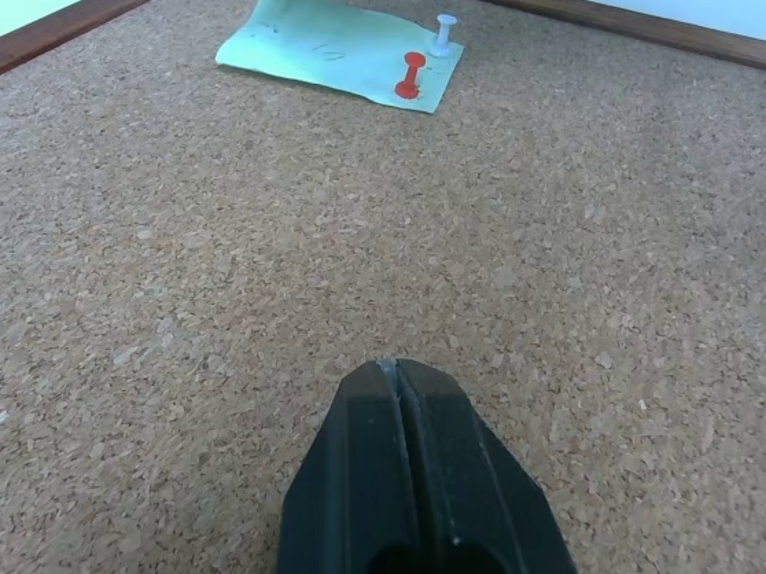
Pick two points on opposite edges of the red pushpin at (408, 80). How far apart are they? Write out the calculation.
True span ≈ 1.4 cm
Endpoints: (405, 97), (413, 53)
Span in pixels = sqrt((413 - 405)^2 + (97 - 53)^2) = 45 px
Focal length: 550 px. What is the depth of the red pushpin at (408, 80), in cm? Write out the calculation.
Depth = focal length * true span / span in pixels = 550 * 1.4 / 45 = 17.1 cm
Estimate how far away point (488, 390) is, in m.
0.11
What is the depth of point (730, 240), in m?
0.13
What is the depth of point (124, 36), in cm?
19.4
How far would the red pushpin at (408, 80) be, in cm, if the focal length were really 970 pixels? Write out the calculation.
Depth = focal length * true span / span in pixels = 970 * 1.4 / 45 = 30.2 cm
